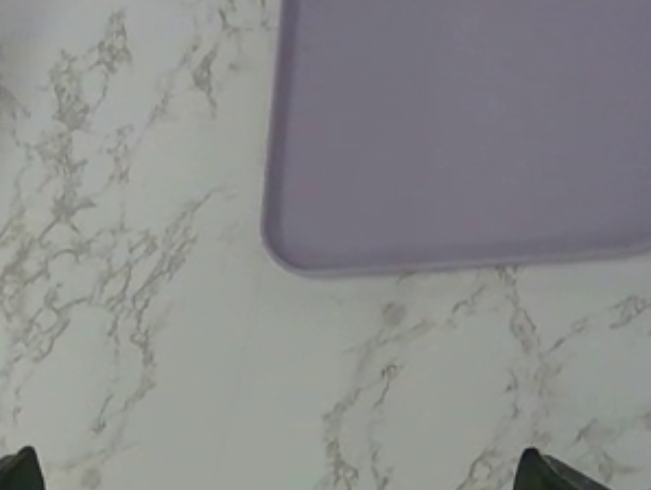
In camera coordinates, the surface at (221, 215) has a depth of 50.6 cm.
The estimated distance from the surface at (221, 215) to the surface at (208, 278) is 4.0 cm.
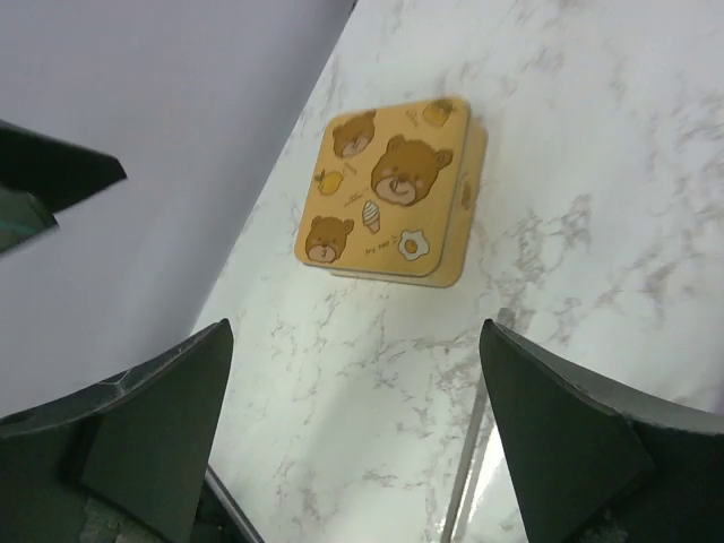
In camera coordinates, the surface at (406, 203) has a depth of 42.8 cm.
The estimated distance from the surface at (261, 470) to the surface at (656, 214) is 49.0 cm.
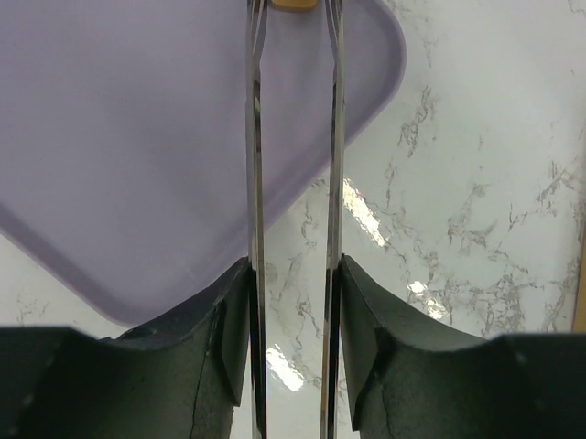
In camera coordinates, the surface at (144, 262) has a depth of 20.1 cm.
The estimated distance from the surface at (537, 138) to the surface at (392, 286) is 12.3 cm.
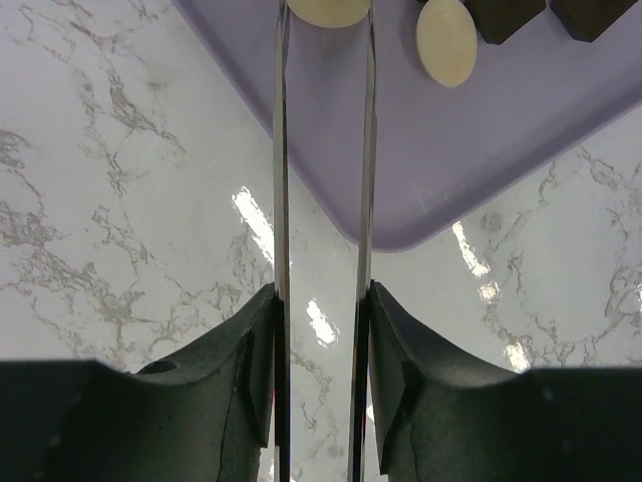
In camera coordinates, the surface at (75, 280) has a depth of 24.1 cm.
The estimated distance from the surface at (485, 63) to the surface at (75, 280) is 26.5 cm.
